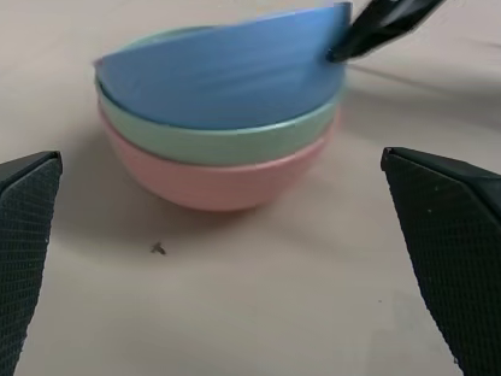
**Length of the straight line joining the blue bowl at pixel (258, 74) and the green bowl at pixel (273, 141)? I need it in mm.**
~33 millimetres

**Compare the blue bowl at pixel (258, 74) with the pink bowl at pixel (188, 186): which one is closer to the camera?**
the blue bowl

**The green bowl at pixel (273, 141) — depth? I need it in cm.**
~21.0 centimetres

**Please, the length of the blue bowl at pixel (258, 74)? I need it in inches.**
~3.8 inches

